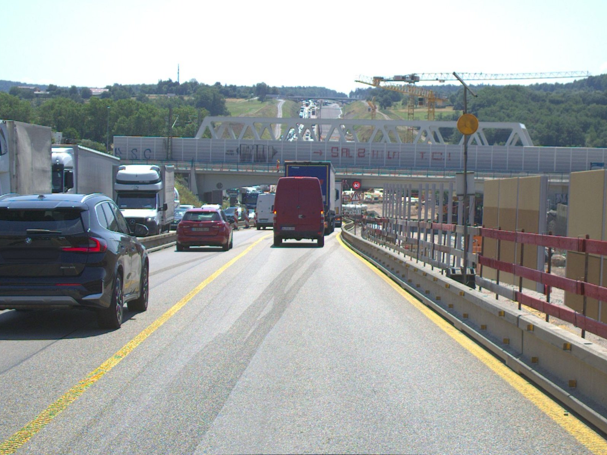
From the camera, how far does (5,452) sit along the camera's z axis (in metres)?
7.94

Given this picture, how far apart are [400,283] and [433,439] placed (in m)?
17.0

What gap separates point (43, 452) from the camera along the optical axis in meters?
7.89

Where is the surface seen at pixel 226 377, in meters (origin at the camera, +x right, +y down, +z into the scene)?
(-0.67, 1.30, 11.33)

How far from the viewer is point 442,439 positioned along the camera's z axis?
8.45 metres

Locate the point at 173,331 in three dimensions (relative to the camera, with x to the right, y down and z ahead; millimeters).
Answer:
(-1519, 1221, 15276)

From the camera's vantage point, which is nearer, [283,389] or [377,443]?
[377,443]

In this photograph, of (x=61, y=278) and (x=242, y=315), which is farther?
(x=242, y=315)

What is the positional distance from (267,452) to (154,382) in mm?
3186

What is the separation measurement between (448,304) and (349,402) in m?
8.48

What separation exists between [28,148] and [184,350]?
50.1 ft

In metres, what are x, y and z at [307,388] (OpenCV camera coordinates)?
(0.03, 1.33, 10.82)

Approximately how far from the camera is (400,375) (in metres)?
11.6

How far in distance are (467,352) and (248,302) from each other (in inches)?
278

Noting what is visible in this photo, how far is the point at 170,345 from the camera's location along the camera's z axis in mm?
13862

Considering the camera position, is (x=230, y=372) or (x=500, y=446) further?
(x=230, y=372)

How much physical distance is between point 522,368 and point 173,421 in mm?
3922

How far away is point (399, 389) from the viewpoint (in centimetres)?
1078

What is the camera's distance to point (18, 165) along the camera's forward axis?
88.8 feet

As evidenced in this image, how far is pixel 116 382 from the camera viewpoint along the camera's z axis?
430 inches

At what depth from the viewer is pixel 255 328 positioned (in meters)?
16.0

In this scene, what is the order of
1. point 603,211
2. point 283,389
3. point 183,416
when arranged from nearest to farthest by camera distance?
point 183,416, point 283,389, point 603,211

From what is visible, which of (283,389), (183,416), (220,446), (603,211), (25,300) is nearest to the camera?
(220,446)
